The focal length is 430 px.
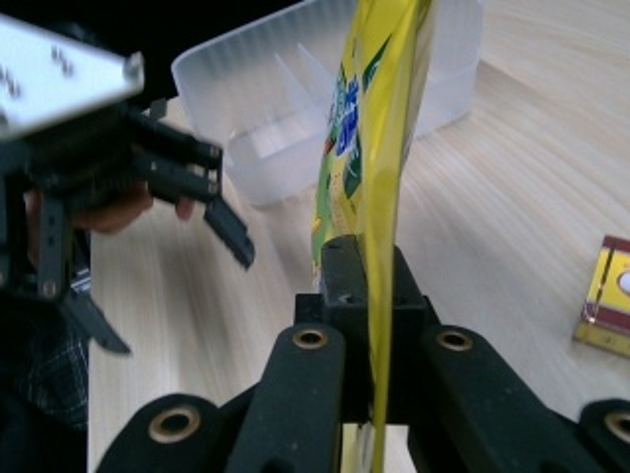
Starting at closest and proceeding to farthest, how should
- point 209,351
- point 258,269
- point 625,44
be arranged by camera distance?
point 209,351 → point 258,269 → point 625,44

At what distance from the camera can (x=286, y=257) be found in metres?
0.319

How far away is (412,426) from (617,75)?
416 millimetres

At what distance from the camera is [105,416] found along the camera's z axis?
26.7cm

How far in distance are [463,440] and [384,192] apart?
0.040 meters

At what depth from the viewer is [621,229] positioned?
0.871 feet

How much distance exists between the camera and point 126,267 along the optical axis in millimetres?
355

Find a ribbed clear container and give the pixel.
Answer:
(280, 89)

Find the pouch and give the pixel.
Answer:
(369, 138)

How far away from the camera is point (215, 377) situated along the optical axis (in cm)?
26.7

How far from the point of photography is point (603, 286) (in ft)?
0.721

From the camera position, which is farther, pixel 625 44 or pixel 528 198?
pixel 625 44

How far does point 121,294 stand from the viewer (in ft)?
1.102

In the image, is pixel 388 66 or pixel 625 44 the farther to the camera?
pixel 625 44

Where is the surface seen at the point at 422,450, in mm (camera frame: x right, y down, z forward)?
(18, 36, 71)

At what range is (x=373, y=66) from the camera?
8.5 cm

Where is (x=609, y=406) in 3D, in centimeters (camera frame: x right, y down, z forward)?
(3.9, 2.2, 5.6)

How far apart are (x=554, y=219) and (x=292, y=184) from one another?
0.189 m

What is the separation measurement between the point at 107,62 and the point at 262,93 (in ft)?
0.872
